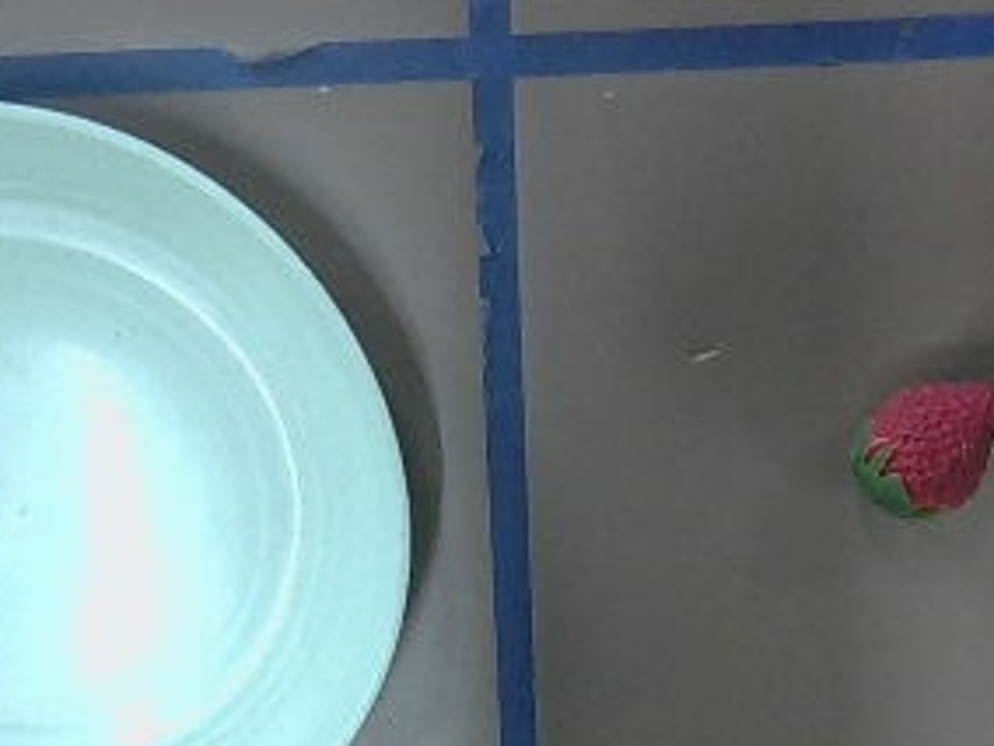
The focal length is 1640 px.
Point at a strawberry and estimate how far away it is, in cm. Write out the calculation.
Position in the image: (922, 457)
Endpoints: (904, 517), (946, 383)
Apparent size = √((946 − 904)² + (517 − 383)²) = 140 px
Physical size ≈ 3.4 cm
Depth = focal length × physical size ÷ apparent size = 1640 × 3.4 ÷ 140 = 39.8 cm
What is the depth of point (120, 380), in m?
0.407
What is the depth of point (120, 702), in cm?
42.9
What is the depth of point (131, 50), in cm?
39.1
